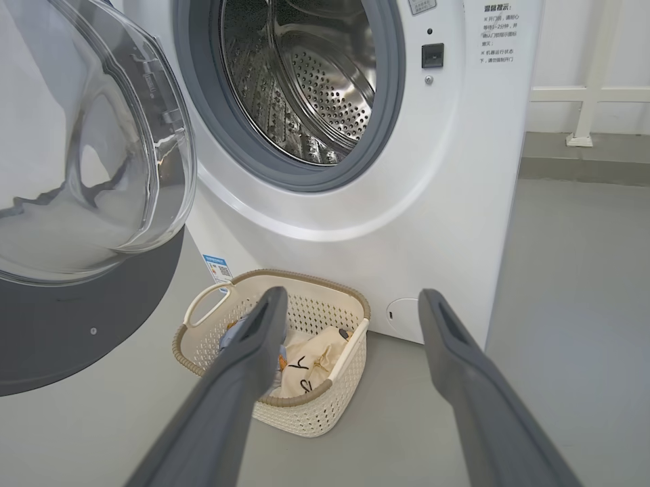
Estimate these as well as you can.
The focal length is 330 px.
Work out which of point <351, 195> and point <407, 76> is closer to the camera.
Point <407, 76>
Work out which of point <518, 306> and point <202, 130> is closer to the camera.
Point <202, 130>
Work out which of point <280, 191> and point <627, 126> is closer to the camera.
Point <280, 191>
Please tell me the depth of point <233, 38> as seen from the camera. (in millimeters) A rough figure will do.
483mm
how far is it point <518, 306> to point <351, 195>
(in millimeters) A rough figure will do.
389mm
